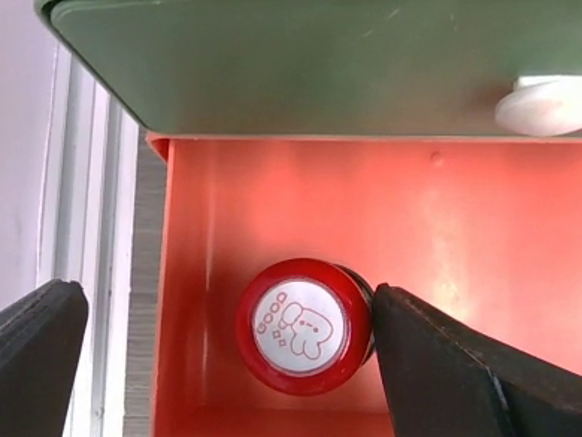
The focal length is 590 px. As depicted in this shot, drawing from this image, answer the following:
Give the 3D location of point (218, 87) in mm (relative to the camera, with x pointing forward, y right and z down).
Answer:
(127, -16, -28)

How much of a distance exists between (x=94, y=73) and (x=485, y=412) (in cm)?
9.6

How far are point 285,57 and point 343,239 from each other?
122mm

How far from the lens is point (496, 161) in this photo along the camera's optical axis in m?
0.227

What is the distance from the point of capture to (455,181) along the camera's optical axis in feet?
0.746

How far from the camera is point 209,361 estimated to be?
219 millimetres

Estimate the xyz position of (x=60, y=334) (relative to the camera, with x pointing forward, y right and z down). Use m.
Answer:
(0.125, -0.051, 0.026)

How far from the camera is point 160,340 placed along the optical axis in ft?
0.525

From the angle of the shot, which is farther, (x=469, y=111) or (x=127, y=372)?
(x=127, y=372)

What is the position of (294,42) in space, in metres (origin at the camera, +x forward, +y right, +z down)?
(0.106, 0.001, -0.032)

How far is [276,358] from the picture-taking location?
0.133 metres

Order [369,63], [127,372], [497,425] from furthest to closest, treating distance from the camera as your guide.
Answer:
[127,372] → [369,63] → [497,425]

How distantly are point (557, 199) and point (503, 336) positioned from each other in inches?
2.15

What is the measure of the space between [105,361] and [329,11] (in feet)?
0.846

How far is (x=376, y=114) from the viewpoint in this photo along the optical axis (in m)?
0.140

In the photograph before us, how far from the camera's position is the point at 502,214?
0.737ft

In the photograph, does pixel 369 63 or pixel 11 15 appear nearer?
pixel 369 63

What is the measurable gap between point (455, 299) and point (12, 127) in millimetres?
246

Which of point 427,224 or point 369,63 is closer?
point 369,63

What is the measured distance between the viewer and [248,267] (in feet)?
0.736

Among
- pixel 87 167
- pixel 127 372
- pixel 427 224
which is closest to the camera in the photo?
pixel 427 224

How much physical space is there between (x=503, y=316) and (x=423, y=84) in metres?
0.125

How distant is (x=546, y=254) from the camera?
0.727ft
